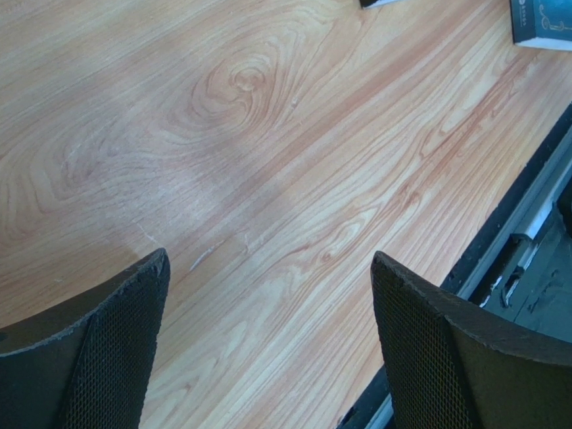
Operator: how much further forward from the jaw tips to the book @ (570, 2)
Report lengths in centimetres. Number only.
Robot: 24.8
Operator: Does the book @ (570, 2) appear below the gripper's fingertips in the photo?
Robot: no
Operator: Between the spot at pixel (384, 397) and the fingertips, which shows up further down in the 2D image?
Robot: the spot at pixel (384, 397)
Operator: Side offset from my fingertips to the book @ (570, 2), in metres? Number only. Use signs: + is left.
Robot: -0.226
